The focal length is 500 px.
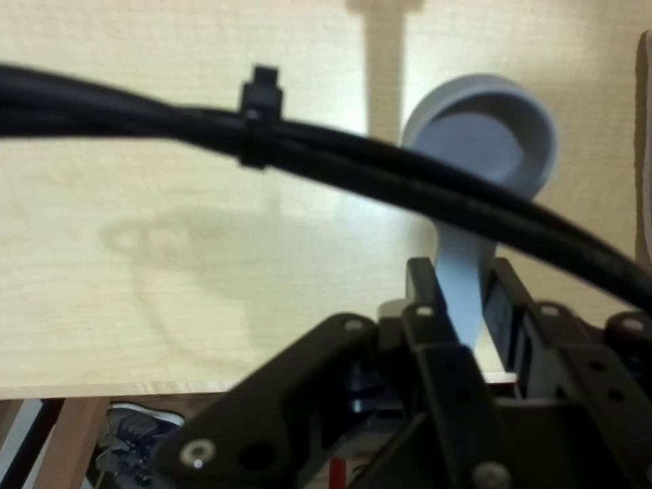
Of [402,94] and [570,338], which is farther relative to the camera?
[402,94]

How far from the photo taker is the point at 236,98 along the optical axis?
262 millimetres

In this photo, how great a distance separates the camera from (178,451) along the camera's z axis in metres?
0.086

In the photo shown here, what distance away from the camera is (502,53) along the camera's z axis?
0.245 meters

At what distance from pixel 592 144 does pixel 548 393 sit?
0.215 m

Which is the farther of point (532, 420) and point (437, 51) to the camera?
point (437, 51)

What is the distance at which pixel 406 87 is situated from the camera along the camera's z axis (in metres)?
0.257

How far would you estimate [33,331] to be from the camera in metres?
0.369

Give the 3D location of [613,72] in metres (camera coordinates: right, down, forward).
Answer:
(0.150, -0.090, 0.249)

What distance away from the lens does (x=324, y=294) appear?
346mm

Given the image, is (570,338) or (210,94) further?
(210,94)

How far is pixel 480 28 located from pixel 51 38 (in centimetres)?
20.4

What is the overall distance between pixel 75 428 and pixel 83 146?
0.423 m

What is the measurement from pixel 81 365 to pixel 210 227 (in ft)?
0.557

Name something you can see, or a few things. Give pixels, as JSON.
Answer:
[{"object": "round deep bowl", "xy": [474, 138]}, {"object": "black cable", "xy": [367, 164]}]

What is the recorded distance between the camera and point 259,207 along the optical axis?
30.3cm

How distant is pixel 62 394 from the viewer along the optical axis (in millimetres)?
412

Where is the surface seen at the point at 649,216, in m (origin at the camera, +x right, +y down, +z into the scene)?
(0.200, -0.018, 0.292)
